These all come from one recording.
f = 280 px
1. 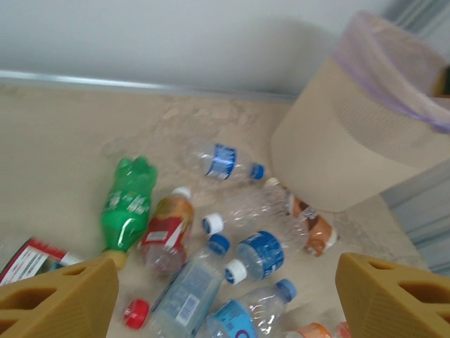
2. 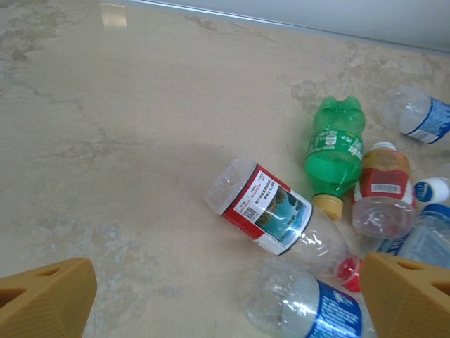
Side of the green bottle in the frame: right.
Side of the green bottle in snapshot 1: left.
